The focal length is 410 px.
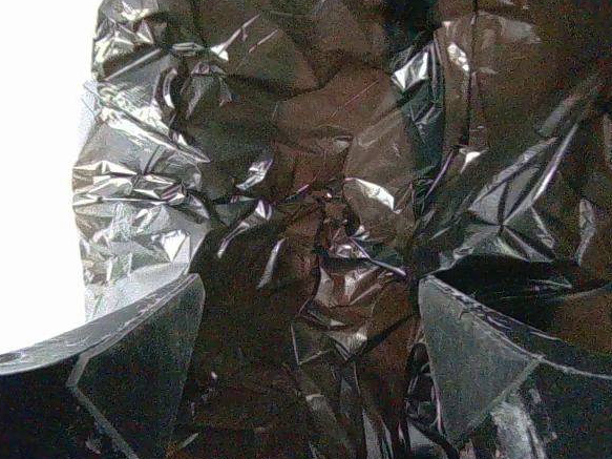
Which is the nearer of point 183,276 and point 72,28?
point 183,276

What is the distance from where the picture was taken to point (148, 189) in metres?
0.161

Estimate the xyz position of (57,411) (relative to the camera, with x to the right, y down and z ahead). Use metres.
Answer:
(-0.041, 0.030, 0.067)

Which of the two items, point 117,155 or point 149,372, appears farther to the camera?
point 117,155

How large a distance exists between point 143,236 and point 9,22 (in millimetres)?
446

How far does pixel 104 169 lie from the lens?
15.8cm

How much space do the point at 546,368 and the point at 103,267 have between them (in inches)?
5.93

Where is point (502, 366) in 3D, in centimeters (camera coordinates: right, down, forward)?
(4.0, 2.8, 8.1)

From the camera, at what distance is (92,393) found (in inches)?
3.05

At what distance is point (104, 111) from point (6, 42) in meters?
0.417

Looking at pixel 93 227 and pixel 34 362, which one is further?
pixel 93 227

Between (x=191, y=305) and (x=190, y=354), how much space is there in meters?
0.016

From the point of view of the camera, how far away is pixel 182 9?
0.144 m

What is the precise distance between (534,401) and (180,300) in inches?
3.78

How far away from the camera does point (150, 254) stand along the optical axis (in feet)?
0.521

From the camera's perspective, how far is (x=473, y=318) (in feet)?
0.329

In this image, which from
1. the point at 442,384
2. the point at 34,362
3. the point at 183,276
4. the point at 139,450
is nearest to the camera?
the point at 34,362

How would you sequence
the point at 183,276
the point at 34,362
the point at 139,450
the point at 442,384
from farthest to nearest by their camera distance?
the point at 183,276 > the point at 442,384 > the point at 139,450 > the point at 34,362

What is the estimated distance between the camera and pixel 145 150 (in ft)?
0.518

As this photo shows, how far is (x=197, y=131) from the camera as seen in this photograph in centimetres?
16.3

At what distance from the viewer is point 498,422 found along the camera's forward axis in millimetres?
83

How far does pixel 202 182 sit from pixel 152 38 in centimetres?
5.5

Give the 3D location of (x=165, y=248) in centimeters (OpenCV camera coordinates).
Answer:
(-5.4, 0.7, 15.9)
